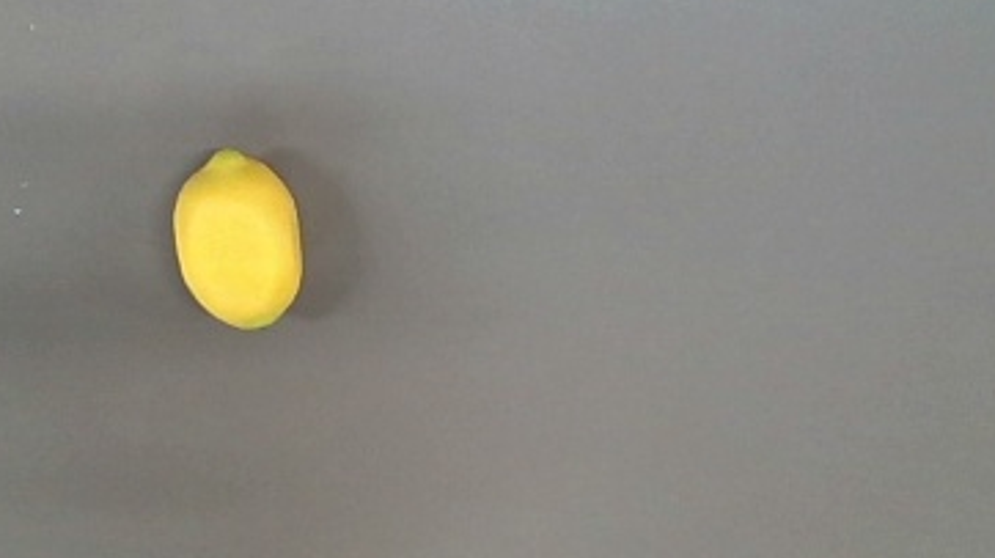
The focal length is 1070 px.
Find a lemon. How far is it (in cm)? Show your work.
Location: (235, 221)
Edge pixels: (227, 149), (247, 329)
Apparent size = sqrt((247 - 227)^2 + (329 - 149)^2) = 181 px
Actual size ≈ 9.1 cm
Distance = focal length * actual size / apparent size = 1070 * 9.1 / 181 = 53.8 cm
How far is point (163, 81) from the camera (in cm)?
55.3
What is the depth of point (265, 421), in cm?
59.4
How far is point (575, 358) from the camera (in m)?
0.58
